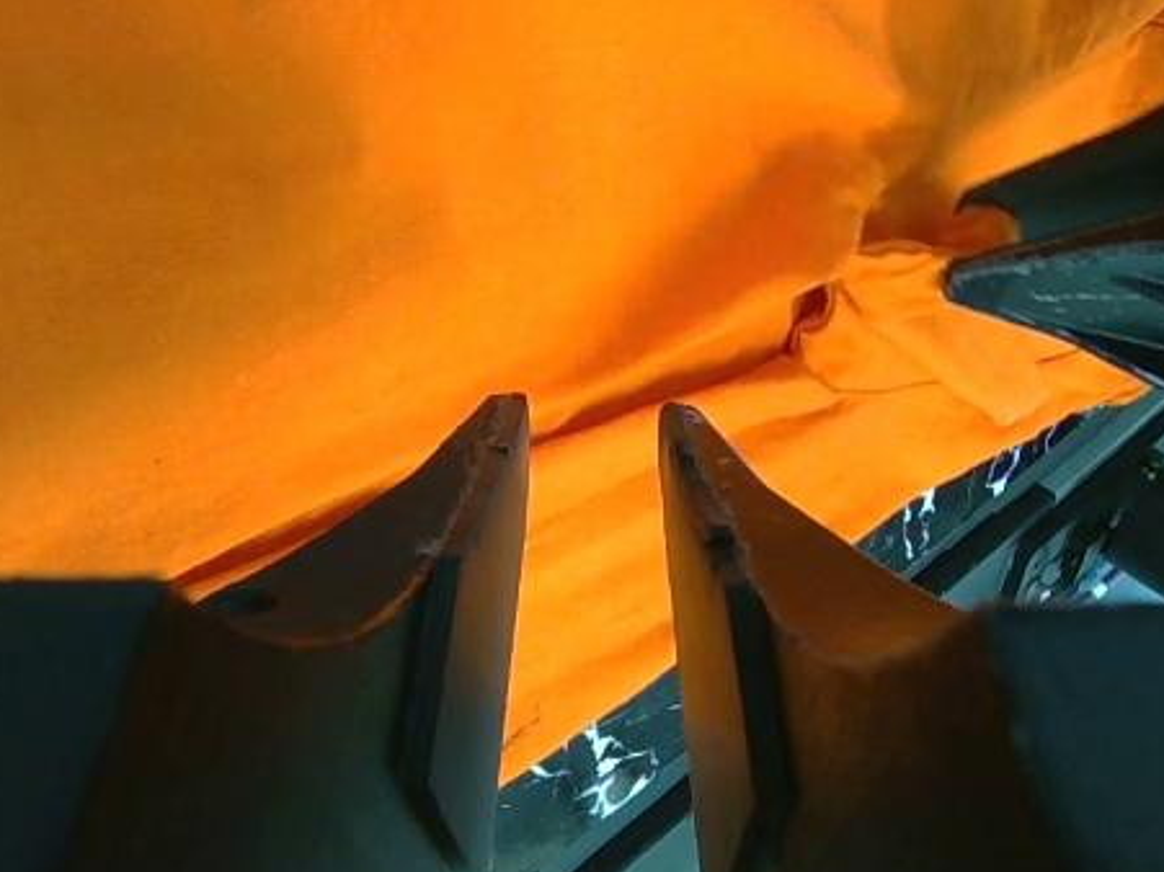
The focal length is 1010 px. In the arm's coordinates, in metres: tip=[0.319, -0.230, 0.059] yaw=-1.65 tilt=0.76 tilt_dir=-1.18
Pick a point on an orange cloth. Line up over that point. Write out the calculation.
Orange cloth: pixel (184, 202)
Spot straight below the gripper: (442, 305)
Error right in the image ≈ -0.039 m
Error up in the image ≈ 0.032 m
Image right, in the arm's axes = (cos(yaw), sin(yaw)) = (cos(-1.65), sin(-1.65)) = (-0.079, -0.997)
Image up, in the arm's axes = (-sin(yaw), cos(yaw)) = (0.997, -0.079)
Move = error right × image right + error up × image up = -0.039 × (-0.079, -0.997) + 0.032 × (0.997, -0.079) = (0.035, 0.036) m
Target = tip + move = (0.319, -0.230) + (0.035, 0.036) = (0.354, -0.194) m
Length of the move = √(0.035² + 0.036²) = 0.050 m
Already lined up (within 0.02 m)? 0.050 ≥ 0.02, so no
